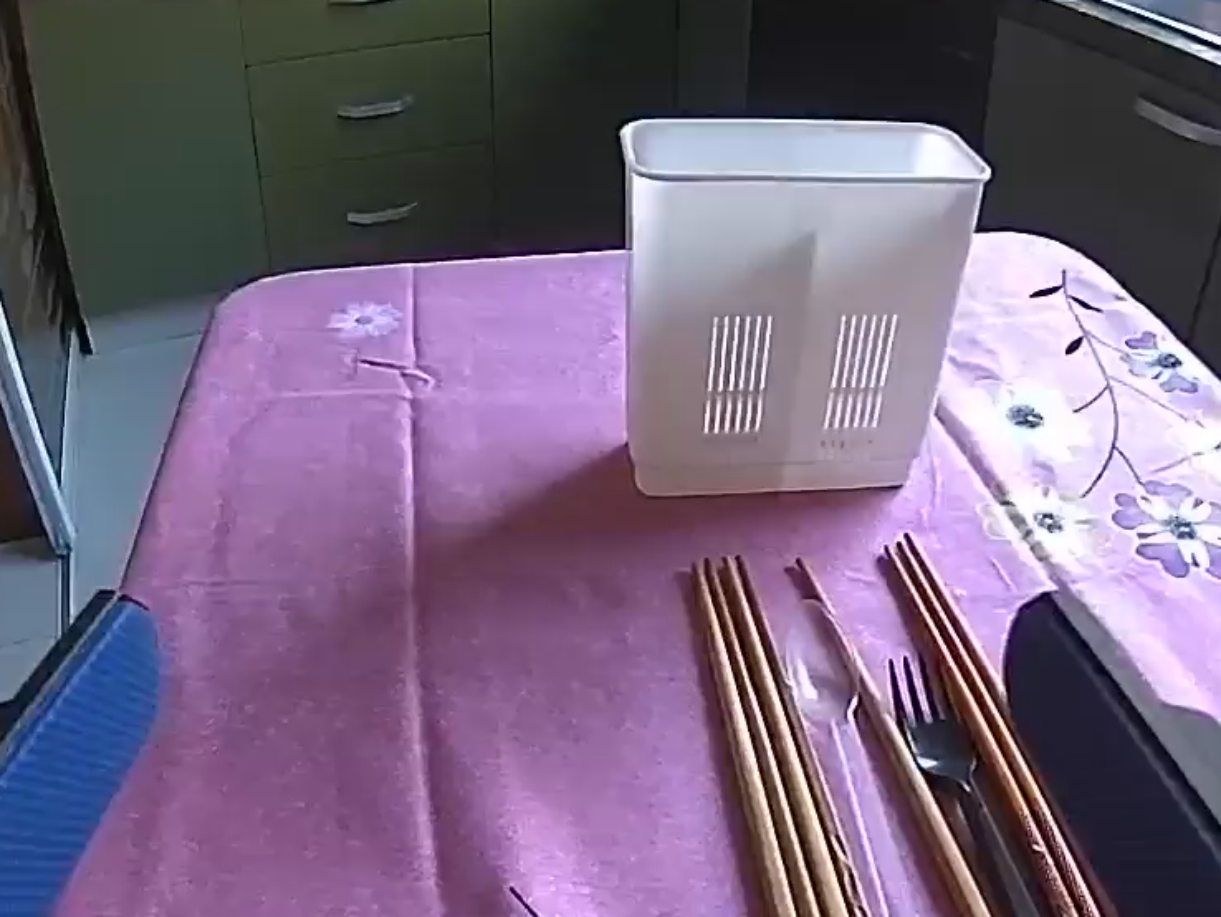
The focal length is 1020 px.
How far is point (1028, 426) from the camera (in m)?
0.50
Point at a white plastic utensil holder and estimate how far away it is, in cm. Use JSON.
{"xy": [804, 312], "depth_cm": 40.6}
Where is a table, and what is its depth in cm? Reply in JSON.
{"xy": [292, 891], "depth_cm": 28.3}
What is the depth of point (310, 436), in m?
0.50
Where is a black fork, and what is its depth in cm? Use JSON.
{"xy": [937, 725], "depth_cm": 33.8}
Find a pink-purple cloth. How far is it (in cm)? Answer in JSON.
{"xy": [523, 725], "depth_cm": 34.8}
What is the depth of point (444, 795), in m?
0.32
